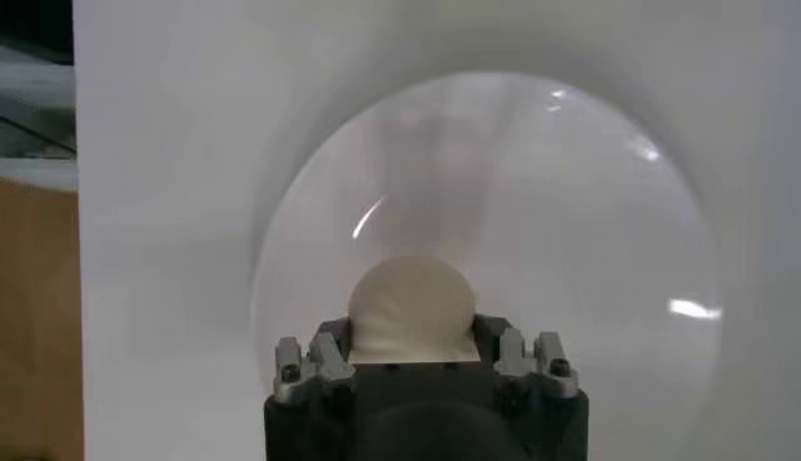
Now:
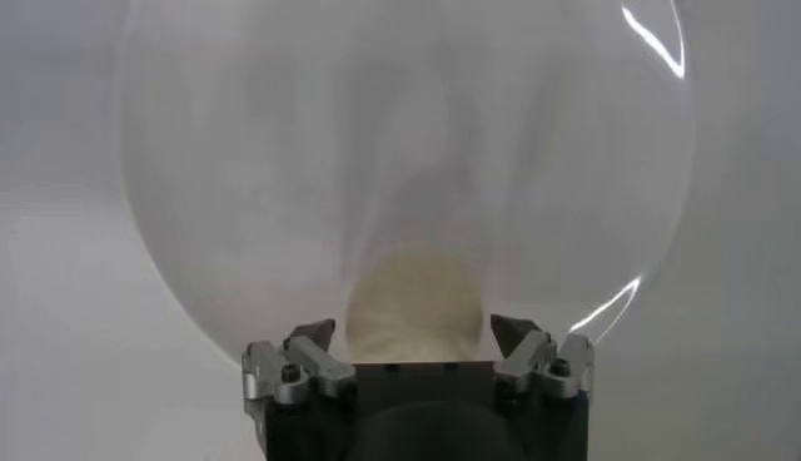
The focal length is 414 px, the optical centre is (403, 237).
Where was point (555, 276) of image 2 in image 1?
[609, 414]
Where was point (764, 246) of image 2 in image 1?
out of view
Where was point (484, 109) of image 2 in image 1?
[536, 277]
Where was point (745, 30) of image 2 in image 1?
[754, 190]
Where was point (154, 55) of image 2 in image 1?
[278, 268]
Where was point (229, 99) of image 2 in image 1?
[331, 290]
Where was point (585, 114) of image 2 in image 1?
[622, 275]
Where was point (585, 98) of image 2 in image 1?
[621, 261]
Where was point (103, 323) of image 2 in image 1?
out of view
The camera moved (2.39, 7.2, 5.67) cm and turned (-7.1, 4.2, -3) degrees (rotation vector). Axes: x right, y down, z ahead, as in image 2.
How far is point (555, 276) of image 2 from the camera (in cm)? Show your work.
Same point in image 1: (609, 414)
Lens distortion: small
Without the rotation = (609, 414) rotated by (7.1, -4.2, 3) degrees = (557, 360)
Shift in y = 360 - 276 = 84 px
Pixels from centre = 360 - 237 = 123 px
Depth = (focal length * move down - pixels from centre * move ahead) / shift = (414 * 7.2 - 123 * 5.67) / 84 = (2980.8 - 697.41) / 84 = 2283.39 / 84 = 27.2 cm
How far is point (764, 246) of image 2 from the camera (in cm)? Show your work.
Same point in image 1: out of view, so can't triangulate
Depth ≈ 29.3 cm
